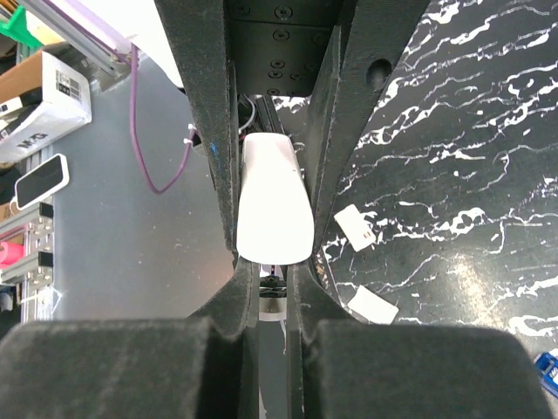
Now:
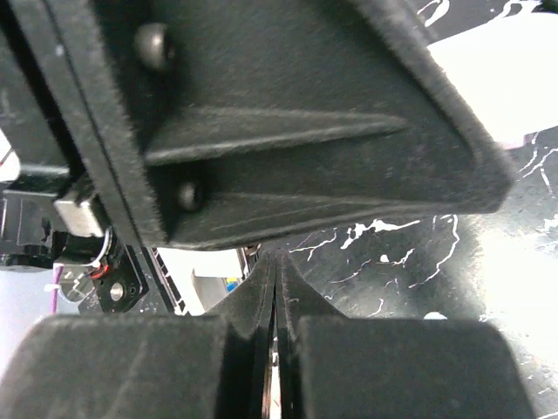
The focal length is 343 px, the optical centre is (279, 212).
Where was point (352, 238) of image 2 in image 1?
[438, 158]
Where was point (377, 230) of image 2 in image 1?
[456, 157]
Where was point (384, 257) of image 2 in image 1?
[456, 172]
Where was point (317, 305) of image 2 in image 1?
on the gripper
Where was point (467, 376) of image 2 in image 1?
on the gripper
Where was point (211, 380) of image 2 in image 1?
on the gripper
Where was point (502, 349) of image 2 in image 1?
on the gripper
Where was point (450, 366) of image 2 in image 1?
on the gripper
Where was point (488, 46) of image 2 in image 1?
out of view
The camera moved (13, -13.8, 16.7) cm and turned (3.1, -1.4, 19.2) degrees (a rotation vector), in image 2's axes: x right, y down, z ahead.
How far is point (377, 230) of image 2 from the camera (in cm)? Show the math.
Same point in image 1: (456, 157)
Lens distortion: small
Corrected for the turn = (456, 157) rotated by (-3.1, 1.4, -19.2) degrees = (439, 119)
Disparity in y = 119 − 230 = -111 px
Pixels from centre = 119 − 212 = -93 px
Depth = (focal length × move down − pixels from centre × move ahead) ÷ disparity = (343 × (-13.8) − (-93) × 16.7) ÷ (-111) = (-4733.4 − (-1553.1)) ÷ (-111) = -3180.3 ÷ (-111) = 28.7 cm
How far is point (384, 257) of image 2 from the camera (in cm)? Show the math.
Same point in image 1: (456, 172)
Lens distortion: small
Corrected for the turn = (456, 172) rotated by (-3.1, 1.4, -19.2) degrees = (445, 133)
Disparity in y = 133 − 257 = -124 px
Pixels from centre = 133 − 212 = -79 px
Depth = (focal length × move down − pixels from centre × move ahead) ÷ disparity = (343 × (-13.8) − (-79) × 16.7) ÷ (-124) = (-4733.4 − (-1319.3)) ÷ (-124) = -3414.1 ÷ (-124) = 27.5 cm
